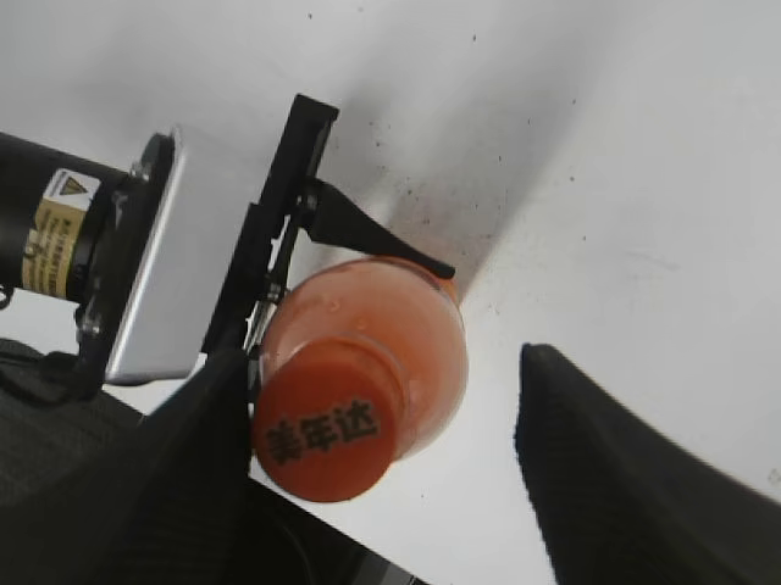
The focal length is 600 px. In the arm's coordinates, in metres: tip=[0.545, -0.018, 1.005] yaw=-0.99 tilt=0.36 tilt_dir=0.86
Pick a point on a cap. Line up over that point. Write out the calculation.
Cap: at (323, 427)
Where the gripper would land: (387, 395)
Error right in the picture: about -0.010 m
Error up in the picture: about -0.003 m
Picture right, in the arm's axes = (cos(yaw), sin(yaw)) = (cos(-0.99), sin(-0.99)) = (0.549, -0.836)
Picture up, in the arm's axes = (-sin(yaw), cos(yaw)) = (0.836, 0.549)
Move = error right * picture right + error up * picture up = -0.010 * (0.549, -0.836) + (-0.003) * (0.836, 0.549) = (-0.008, 0.007) m
Target = tip + move = (0.545, -0.018) + (-0.008, 0.007) = (0.537, -0.011) m
Distance to move = sqrt((-0.008)^2 + 0.007^2) = 0.011 m
Lined up to begin with (within 0.02 m)? 0.011 < 0.02, so yes
